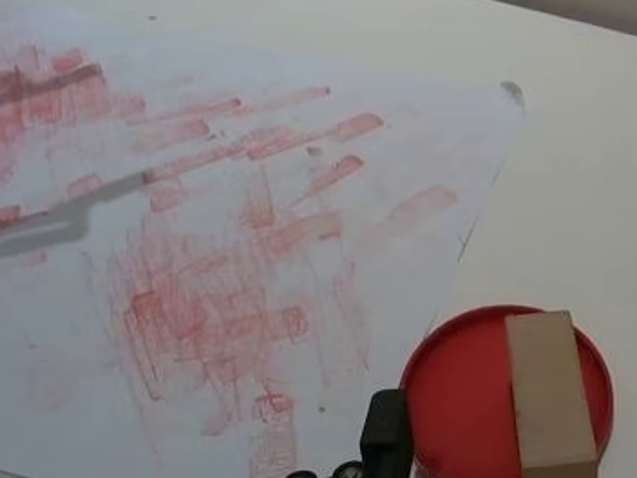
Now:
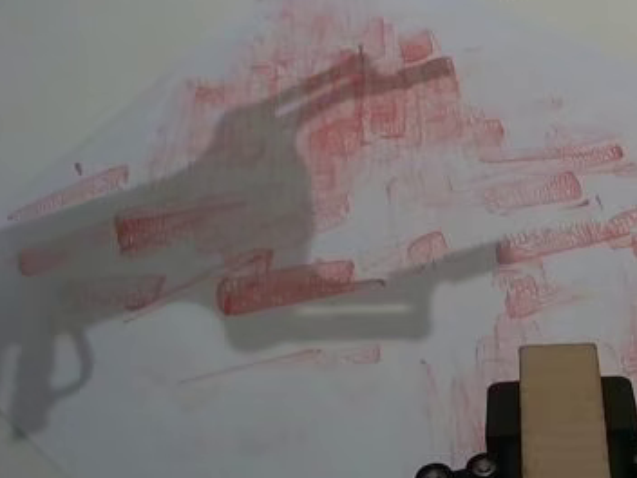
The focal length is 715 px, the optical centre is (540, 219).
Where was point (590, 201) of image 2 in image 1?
[216, 135]
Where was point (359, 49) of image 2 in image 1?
[14, 69]
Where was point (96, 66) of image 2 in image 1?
out of view
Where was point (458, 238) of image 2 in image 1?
[110, 174]
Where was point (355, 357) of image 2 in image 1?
[25, 262]
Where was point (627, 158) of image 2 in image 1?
[243, 105]
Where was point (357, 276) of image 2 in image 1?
[23, 213]
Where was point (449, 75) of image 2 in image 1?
[98, 75]
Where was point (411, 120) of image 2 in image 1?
[66, 108]
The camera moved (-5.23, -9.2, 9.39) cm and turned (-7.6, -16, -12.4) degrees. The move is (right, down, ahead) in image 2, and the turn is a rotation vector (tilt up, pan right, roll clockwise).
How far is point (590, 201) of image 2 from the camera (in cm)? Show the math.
Match in image 1: (216, 135)
Lens distortion: small
Without the rotation = (216, 135) rotated by (7.6, 16, 12.4) degrees = (461, 3)
Parallax in y = 3 - 201 = -198 px
Pixels from centre = 3 - 219 = -216 px
Depth = (focal length * move down - pixels from centre * move ahead) / parallax = (715 * (-9.2) - (-216) * 9.39) / (-198) = (-6578 - (-2028.24)) / (-198) = -4549.76 / (-198) = 23.0 cm
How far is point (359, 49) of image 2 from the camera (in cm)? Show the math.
Match in image 1: (14, 69)
Lens distortion: too large to triangulate
Depth ≈ 27.3 cm
